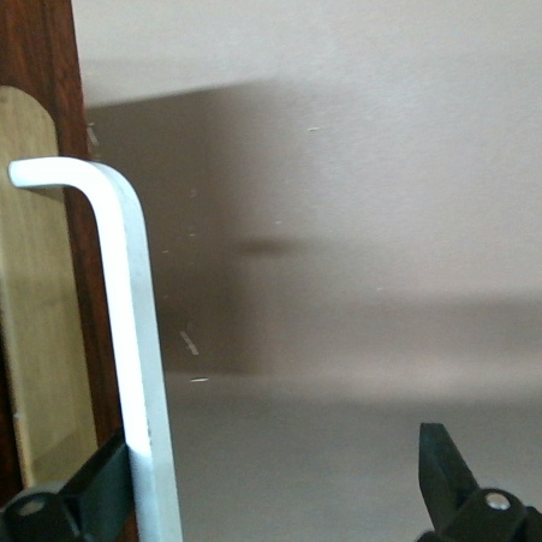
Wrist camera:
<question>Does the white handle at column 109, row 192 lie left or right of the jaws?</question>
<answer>Left.</answer>
